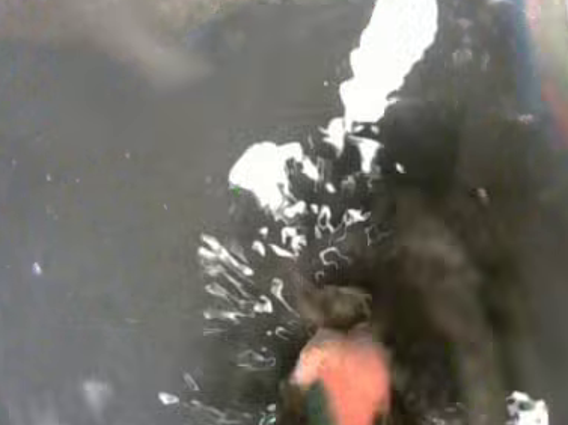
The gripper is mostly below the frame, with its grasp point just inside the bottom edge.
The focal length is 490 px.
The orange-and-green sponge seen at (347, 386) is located 1.2 centimeters from the end effector's fingertips.
